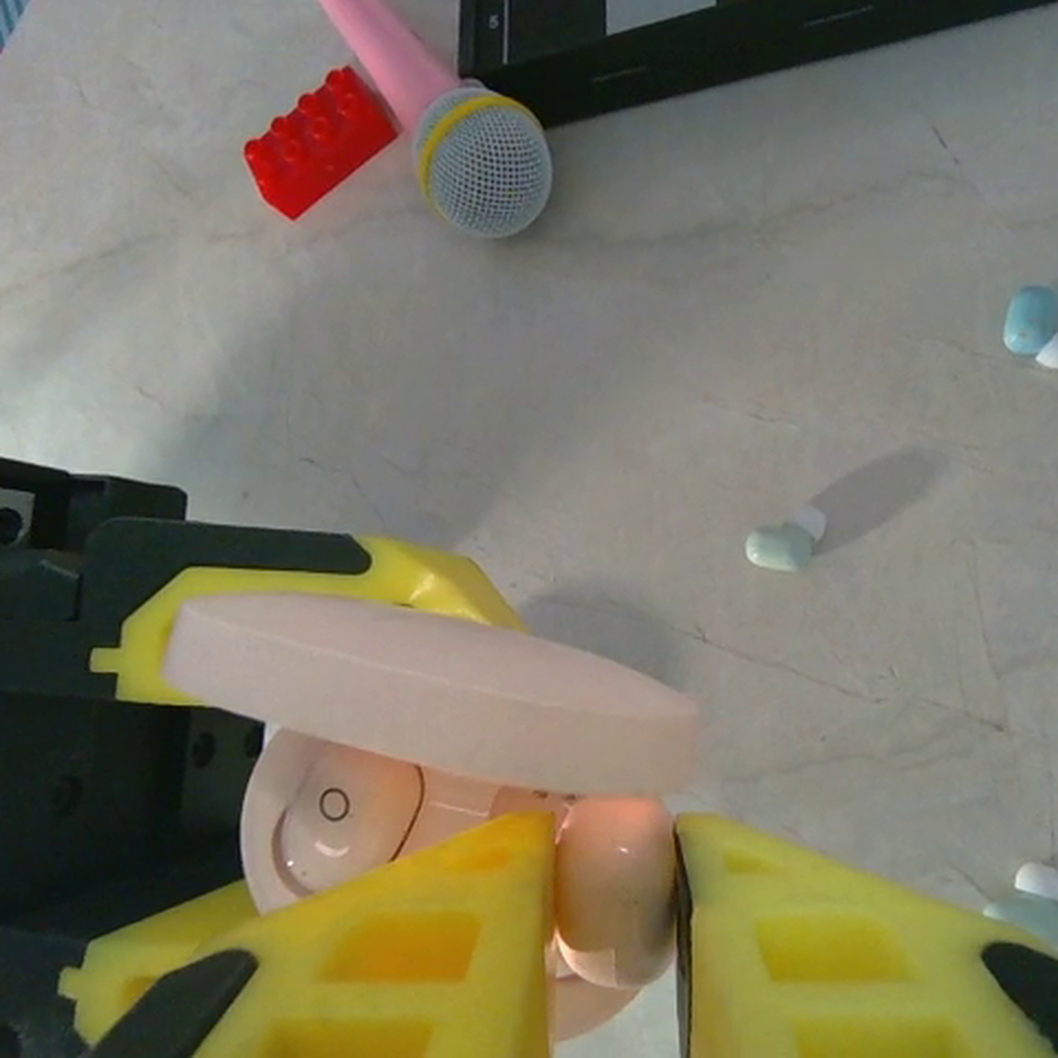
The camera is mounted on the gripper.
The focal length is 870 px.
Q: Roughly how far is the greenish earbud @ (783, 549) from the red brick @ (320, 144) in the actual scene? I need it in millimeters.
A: about 268 mm
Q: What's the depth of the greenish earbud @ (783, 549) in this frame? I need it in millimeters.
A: about 284 mm
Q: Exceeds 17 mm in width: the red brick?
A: yes
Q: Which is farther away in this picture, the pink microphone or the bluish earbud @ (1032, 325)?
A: the pink microphone
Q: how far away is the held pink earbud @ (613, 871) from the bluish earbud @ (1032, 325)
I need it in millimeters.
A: about 245 mm
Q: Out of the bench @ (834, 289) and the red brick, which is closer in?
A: the bench
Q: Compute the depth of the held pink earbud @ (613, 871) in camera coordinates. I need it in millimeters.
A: about 86 mm
